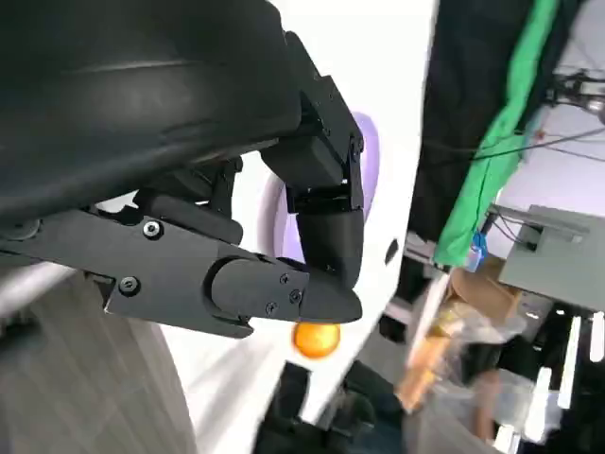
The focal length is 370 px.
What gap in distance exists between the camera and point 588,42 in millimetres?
1696

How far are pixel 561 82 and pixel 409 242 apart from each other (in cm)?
66.2

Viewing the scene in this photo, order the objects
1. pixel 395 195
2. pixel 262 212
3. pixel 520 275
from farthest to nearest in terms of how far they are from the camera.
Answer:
pixel 520 275, pixel 395 195, pixel 262 212

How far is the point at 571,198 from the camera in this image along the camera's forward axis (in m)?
2.00

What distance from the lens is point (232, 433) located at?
42.8cm

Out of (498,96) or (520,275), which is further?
(520,275)

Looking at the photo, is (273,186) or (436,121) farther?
(436,121)

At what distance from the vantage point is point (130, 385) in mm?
1216

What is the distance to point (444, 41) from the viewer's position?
2.467 ft

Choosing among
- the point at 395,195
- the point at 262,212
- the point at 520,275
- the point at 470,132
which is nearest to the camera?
the point at 262,212

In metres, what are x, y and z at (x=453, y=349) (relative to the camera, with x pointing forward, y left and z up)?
(1.400, -0.550, -0.459)

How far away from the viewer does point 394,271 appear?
0.87 m

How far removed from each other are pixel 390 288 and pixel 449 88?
466 mm

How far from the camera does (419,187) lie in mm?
960

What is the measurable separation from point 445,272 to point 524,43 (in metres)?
0.61

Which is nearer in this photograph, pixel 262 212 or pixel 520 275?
pixel 262 212

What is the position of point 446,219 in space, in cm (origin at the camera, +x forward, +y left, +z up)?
(96.6, -36.1, 2.2)

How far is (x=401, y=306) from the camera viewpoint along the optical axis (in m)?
1.33

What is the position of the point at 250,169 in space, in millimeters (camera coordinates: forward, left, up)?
(297, 46, 47)

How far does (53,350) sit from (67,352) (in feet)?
0.14

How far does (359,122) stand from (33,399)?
3.543ft

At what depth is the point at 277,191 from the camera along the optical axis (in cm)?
33.9

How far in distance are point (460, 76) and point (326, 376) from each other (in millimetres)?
665
